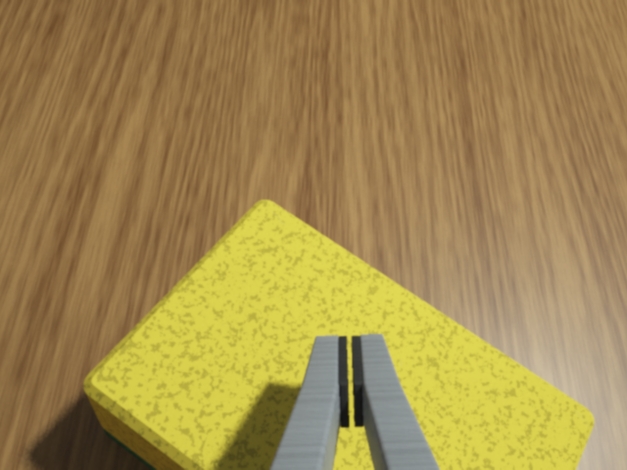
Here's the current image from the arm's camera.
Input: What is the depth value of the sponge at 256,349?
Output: 15.6 centimetres
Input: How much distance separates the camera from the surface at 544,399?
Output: 15.8 centimetres
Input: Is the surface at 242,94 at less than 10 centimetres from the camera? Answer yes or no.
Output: no
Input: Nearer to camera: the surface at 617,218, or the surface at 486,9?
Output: the surface at 617,218
